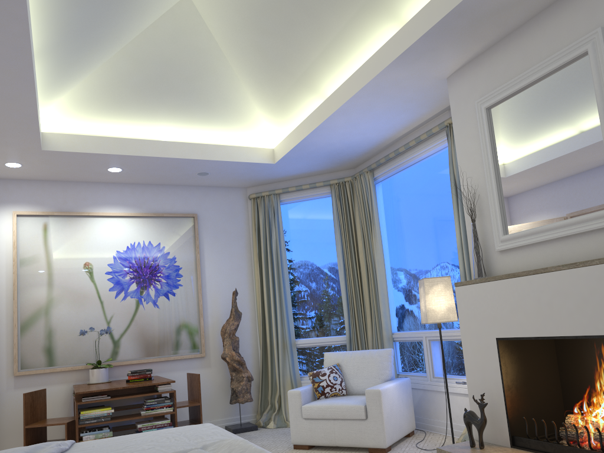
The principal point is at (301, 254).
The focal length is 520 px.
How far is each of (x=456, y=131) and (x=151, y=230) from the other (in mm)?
3145

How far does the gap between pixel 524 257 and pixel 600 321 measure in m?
0.61

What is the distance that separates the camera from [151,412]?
4116mm

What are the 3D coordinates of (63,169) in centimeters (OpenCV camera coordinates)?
(-212, -75, 464)

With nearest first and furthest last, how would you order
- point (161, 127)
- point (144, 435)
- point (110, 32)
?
point (144, 435) < point (110, 32) < point (161, 127)

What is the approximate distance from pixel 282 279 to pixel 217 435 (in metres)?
3.23

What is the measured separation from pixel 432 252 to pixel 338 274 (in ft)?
4.08

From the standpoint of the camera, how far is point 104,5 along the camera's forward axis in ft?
10.8

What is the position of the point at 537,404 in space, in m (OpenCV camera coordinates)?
(1.37, 0.88, 3.05)

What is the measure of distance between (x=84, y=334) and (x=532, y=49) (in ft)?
13.9

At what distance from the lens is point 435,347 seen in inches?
169

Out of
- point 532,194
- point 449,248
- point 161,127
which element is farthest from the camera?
point 161,127

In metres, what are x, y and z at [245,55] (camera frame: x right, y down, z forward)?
(-0.45, -1.58, 4.15)

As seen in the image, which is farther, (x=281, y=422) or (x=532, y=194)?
(x=281, y=422)

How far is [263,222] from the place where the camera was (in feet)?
18.2

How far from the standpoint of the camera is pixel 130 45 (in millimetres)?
3961

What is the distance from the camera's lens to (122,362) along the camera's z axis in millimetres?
4889

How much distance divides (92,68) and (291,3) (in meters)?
1.62

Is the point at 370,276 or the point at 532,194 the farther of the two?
the point at 370,276

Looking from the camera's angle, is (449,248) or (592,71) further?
(449,248)

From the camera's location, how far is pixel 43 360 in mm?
4641

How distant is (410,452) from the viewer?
3686 millimetres

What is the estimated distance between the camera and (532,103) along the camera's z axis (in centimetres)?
286
